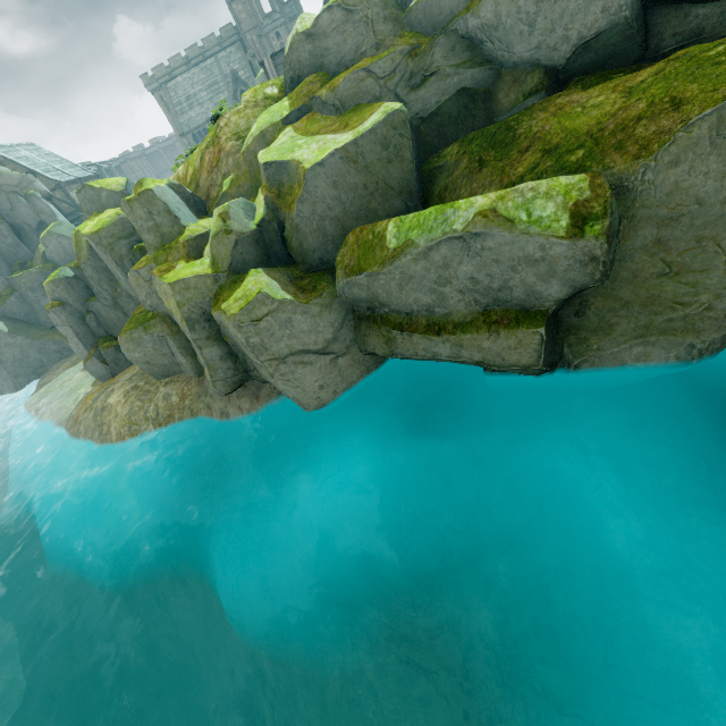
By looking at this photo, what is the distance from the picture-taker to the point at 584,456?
846 cm

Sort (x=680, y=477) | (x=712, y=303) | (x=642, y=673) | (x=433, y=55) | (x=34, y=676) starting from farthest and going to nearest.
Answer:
1. (x=34, y=676)
2. (x=433, y=55)
3. (x=680, y=477)
4. (x=712, y=303)
5. (x=642, y=673)

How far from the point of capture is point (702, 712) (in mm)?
5805

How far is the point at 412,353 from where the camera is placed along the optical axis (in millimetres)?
10117

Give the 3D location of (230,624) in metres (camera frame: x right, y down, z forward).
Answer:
(-4.38, 8.67, 12.03)

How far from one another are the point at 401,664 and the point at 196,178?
19.3 meters

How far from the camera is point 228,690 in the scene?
1438 centimetres

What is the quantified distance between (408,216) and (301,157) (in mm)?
4837

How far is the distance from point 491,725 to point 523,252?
10208 millimetres

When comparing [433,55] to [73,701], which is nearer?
[433,55]

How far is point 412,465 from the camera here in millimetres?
10273

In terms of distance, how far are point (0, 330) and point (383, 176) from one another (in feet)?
116

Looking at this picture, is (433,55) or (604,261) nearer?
(604,261)

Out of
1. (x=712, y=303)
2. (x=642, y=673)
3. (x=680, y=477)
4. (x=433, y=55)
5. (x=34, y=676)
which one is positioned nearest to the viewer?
(x=642, y=673)

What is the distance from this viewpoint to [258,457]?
41.9 ft

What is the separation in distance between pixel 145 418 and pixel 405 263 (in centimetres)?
1315

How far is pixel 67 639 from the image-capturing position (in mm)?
16875

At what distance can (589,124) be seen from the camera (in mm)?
8086

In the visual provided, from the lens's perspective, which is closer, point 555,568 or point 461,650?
point 555,568

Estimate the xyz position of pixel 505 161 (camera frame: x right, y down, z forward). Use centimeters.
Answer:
(363, -514, 927)

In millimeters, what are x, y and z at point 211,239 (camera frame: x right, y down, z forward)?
(-4739, -3852, 11359)

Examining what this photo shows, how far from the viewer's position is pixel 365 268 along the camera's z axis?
959 centimetres

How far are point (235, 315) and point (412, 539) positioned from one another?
809 cm
